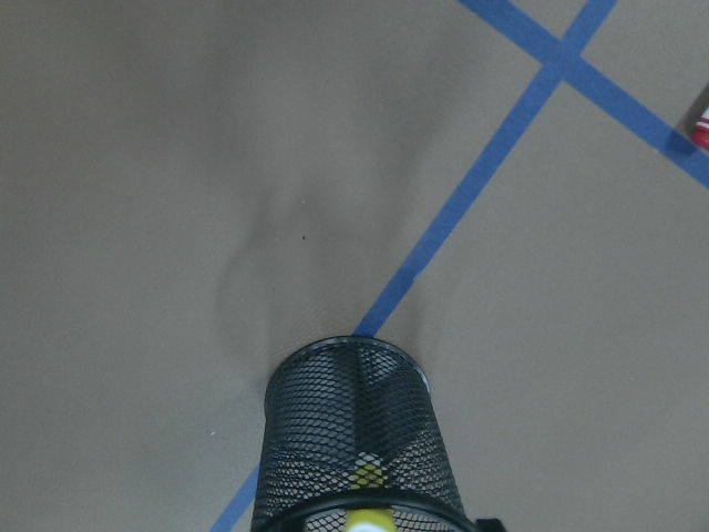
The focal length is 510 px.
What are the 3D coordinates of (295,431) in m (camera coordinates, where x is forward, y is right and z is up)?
(0.199, -0.023, -0.063)

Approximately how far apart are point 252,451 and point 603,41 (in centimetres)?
24.3

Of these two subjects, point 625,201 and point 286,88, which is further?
point 625,201

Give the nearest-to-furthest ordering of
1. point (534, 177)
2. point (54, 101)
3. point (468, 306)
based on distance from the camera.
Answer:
1. point (54, 101)
2. point (534, 177)
3. point (468, 306)

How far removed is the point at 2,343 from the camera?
23.0 cm

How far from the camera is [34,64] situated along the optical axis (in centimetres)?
18.3

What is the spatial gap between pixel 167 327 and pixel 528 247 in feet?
0.542

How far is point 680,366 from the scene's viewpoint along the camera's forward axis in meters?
0.261

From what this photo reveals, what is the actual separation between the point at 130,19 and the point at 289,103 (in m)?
0.061

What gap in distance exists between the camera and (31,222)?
8.16 inches

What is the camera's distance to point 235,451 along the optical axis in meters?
0.265

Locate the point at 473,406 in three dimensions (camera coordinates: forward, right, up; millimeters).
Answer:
(263, 61, -70)

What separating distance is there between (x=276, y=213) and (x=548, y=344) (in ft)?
0.475

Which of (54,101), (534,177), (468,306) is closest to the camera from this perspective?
(54,101)

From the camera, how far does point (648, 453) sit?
0.935 ft

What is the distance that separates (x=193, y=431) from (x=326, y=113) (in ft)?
0.553

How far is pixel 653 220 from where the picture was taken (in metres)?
0.225

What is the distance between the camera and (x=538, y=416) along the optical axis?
26.8cm

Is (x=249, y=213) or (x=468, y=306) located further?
(x=468, y=306)

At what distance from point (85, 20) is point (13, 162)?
0.203 feet

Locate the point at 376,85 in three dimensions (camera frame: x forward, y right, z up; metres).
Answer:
(0.195, 0.008, 0.069)

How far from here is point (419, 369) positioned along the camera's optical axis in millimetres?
248

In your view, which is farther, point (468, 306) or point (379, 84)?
point (468, 306)
